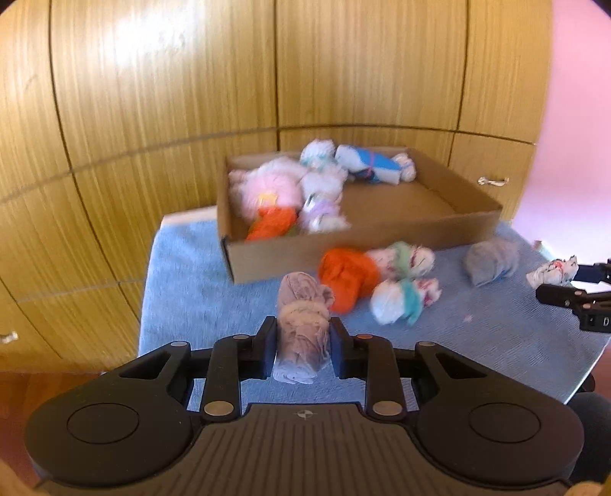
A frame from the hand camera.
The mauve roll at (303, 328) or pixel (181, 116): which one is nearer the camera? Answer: The mauve roll at (303, 328).
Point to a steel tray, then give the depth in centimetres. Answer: Not found.
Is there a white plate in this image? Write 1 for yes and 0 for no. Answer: 0
